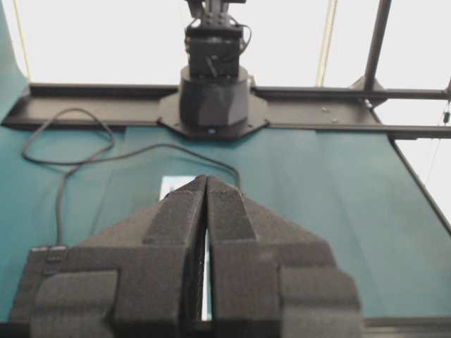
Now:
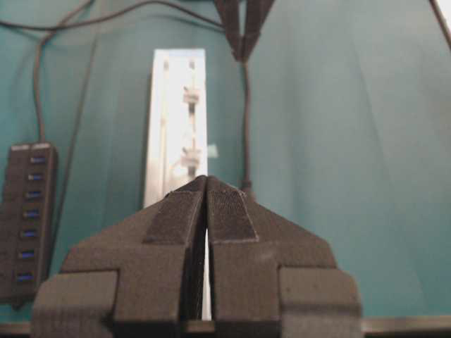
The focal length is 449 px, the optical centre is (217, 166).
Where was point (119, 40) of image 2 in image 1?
[132, 174]
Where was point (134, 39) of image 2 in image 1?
[145, 173]
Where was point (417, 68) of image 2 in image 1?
[389, 194]
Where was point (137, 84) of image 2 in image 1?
[146, 205]
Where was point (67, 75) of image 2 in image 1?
[85, 198]
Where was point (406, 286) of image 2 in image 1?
out of view
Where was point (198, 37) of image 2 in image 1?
[200, 172]
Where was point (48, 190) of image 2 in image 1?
hidden
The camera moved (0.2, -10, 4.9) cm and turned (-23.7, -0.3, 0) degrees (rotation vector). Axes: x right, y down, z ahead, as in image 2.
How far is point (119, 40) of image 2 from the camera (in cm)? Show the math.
Same point in image 1: (132, 174)
Lens distortion: small
Corrected for the turn = (132, 174) rotated by (23.7, 0.3, 0) degrees = (127, -22)
Disparity in y = -22 - 40 = -62 px
Pixels from centre = -22 - 166 = -188 px
Depth = (focal length · move down - pixels from centre · move ahead) / disparity = (449 · (-10) - (-188) · 4.9) / (-62) = (-4490 - (-921.2)) / (-62) = -3568.8 / (-62) = 57.6 cm
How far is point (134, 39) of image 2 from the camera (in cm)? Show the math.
Same point in image 1: (145, 173)
Lens distortion: small
Corrected for the turn = (145, 173) rotated by (23.7, 0.3, 0) degrees = (141, -23)
Disparity in y = -23 - 39 = -62 px
Pixels from centre = -23 - 166 = -189 px
Depth = (focal length · move down - pixels from centre · move ahead) / disparity = (449 · (-10) - (-189) · 4.9) / (-62) = (-4490 - (-926.1)) / (-62) = -3563.9 / (-62) = 57.5 cm
